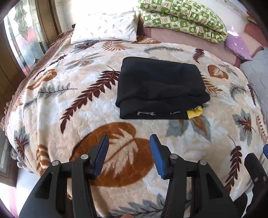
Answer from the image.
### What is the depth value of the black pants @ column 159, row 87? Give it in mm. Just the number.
189

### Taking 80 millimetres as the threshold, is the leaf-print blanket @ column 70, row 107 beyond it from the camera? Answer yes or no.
yes

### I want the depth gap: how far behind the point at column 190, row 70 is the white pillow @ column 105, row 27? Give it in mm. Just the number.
211

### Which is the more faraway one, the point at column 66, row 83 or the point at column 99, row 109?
point at column 66, row 83

